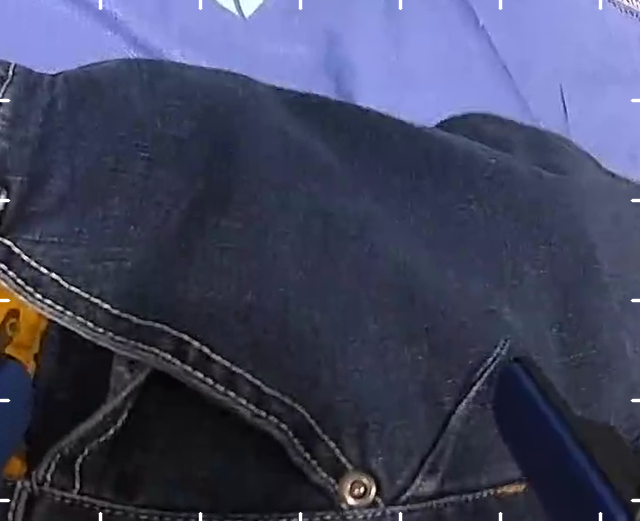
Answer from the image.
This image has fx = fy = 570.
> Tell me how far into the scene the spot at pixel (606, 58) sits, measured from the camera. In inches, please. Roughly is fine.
19
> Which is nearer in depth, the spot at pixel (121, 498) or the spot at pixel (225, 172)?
spot at pixel (121, 498)
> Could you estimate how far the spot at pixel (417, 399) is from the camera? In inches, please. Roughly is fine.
5
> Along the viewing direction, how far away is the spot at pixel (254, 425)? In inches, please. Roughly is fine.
5
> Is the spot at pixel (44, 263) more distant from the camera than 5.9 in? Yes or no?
No.
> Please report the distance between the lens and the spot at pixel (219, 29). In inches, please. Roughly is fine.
11
